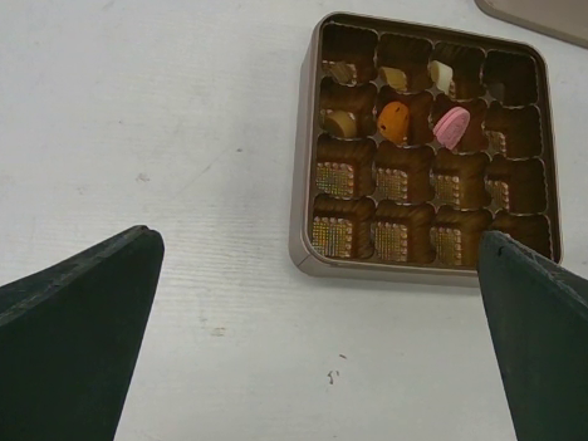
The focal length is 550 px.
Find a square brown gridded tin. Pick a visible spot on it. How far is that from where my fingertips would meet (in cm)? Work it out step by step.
Where the fingertips would meet: pixel (316, 242), depth ≈ 14.9 cm
Square brown gridded tin: pixel (398, 205), depth ≈ 39.1 cm
Ahead = object depth - fingertip depth = 39.1 - 14.9 = 24.2 cm
Right of the fingertips ≈ 5.1 cm
Down from the fingertips ≈ 0.1 cm
Straight-line distance = √(ahead² + right² + down²) = √(24.2² + 5.1² + 0.1²) = 24.7 cm
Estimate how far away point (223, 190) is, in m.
0.394
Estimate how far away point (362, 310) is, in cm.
39.1
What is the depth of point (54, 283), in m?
0.099
